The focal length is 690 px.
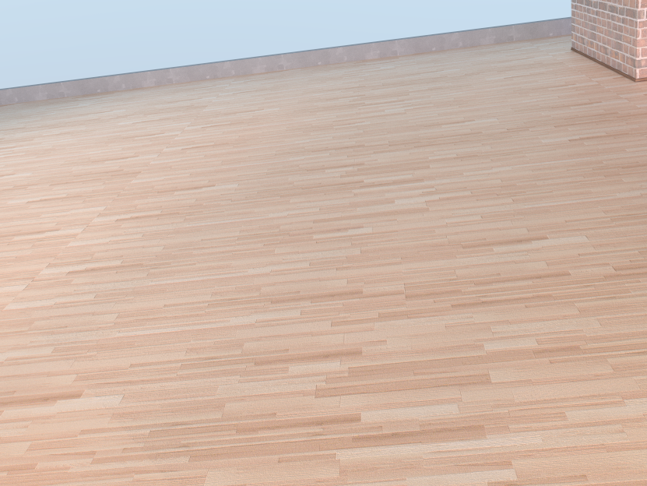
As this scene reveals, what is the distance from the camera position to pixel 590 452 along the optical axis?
4.34 feet

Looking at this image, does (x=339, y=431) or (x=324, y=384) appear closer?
(x=339, y=431)

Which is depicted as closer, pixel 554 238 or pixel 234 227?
pixel 554 238

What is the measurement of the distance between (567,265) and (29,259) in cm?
198

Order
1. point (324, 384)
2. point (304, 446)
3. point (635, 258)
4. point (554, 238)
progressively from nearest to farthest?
point (304, 446) → point (324, 384) → point (635, 258) → point (554, 238)

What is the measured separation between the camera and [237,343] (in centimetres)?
190

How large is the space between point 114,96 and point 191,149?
8.47 feet

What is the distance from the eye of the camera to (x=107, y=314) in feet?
7.14

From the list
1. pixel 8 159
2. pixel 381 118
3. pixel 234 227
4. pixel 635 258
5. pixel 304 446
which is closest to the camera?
pixel 304 446

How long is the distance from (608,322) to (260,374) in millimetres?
884

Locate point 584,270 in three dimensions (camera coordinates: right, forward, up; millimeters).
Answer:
(760, 1991, -81)

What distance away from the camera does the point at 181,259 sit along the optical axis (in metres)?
2.50

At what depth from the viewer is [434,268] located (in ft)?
7.04

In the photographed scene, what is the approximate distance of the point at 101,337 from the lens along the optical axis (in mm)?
2039

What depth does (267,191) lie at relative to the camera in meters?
3.08

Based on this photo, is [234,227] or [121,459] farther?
[234,227]

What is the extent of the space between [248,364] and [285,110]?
3094 mm

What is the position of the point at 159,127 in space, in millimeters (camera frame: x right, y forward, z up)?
(-1107, 4699, 785)

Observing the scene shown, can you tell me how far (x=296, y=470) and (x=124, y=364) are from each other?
0.69 metres

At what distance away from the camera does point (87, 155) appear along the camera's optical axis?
4217 mm

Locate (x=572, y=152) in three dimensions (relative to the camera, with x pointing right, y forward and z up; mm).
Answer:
(1100, 3003, 400)

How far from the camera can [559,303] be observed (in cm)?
184

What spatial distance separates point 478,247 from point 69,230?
1.74 meters
